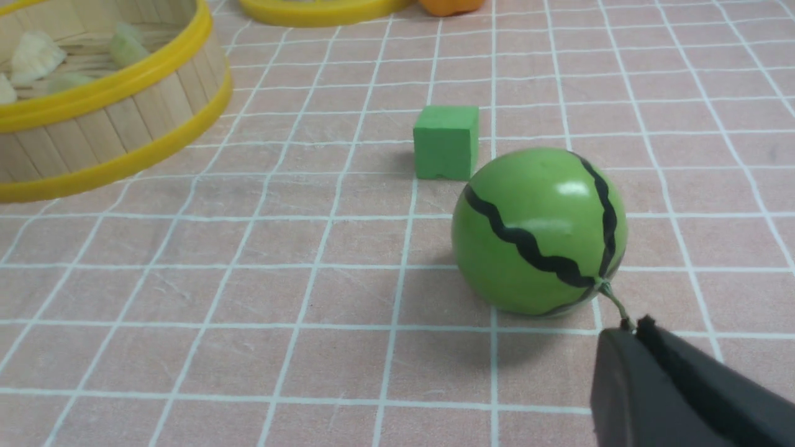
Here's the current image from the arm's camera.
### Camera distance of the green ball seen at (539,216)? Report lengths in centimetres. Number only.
22.7

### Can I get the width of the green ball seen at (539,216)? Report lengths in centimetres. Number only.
7.5

